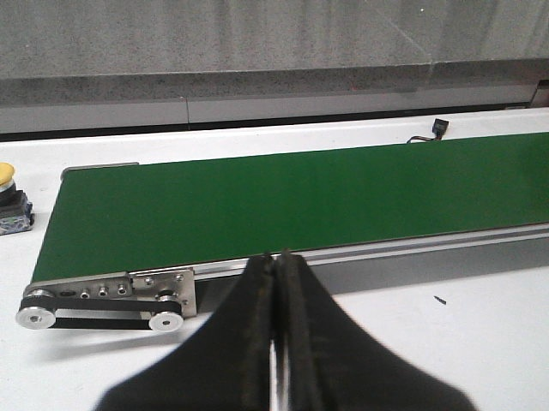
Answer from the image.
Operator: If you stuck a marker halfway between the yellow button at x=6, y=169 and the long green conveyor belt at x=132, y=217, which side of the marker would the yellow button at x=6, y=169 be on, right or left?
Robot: left
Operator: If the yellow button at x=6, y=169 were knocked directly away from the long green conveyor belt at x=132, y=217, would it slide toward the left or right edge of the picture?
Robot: left
